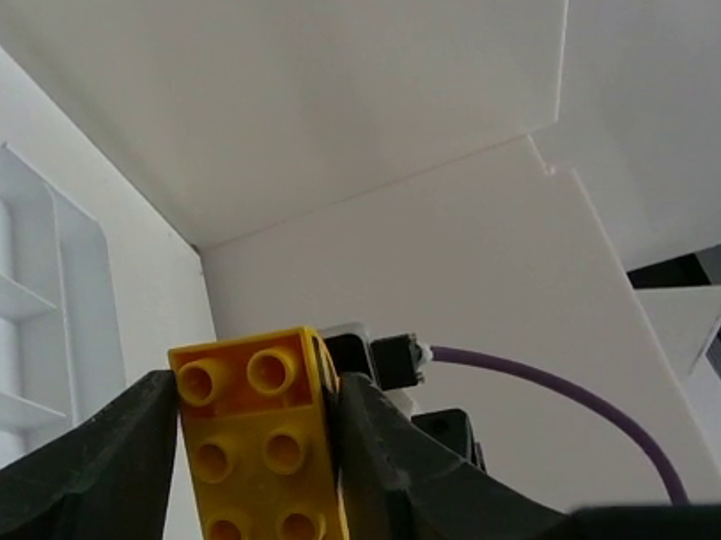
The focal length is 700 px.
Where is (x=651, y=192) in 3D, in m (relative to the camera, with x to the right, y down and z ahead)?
(0.492, -0.131, 1.237)

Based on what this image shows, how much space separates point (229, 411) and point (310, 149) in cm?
79.0

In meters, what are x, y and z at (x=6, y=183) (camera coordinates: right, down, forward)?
(-0.254, -0.063, 0.478)

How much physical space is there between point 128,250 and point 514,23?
497 mm

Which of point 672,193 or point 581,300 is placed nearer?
point 581,300

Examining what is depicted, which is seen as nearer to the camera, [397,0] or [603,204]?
[397,0]

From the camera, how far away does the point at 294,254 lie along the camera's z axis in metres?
1.01

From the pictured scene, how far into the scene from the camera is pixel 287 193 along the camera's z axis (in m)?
0.97

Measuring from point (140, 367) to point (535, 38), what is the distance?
0.58 metres

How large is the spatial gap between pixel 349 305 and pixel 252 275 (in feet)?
0.52

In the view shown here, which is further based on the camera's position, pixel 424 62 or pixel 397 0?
pixel 424 62

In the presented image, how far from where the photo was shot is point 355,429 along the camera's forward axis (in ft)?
0.36

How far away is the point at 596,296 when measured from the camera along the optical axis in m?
0.91

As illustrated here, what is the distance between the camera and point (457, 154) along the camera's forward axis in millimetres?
1004

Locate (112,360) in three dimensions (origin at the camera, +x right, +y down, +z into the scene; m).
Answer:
(-0.190, 0.069, 0.513)

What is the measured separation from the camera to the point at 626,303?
0.90 metres

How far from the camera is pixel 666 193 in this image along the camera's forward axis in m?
1.26

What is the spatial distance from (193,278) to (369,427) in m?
0.85

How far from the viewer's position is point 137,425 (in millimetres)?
106

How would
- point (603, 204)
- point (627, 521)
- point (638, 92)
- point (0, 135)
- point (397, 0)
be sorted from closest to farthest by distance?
point (627, 521), point (0, 135), point (397, 0), point (638, 92), point (603, 204)

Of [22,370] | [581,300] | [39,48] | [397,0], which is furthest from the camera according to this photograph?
[581,300]

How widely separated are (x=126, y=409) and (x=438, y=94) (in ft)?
2.66

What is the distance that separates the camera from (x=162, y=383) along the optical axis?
0.13m
